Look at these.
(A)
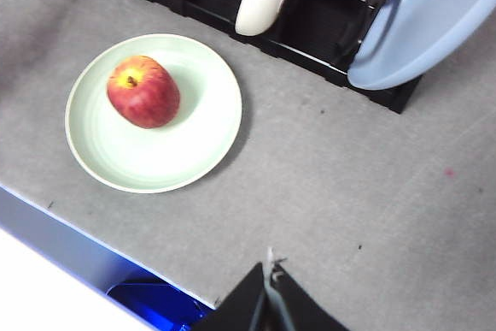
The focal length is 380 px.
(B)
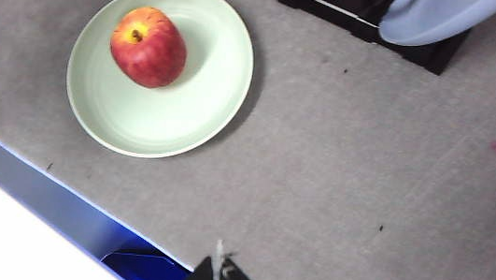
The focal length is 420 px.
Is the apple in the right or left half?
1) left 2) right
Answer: 1) left
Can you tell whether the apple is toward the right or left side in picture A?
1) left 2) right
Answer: 1) left
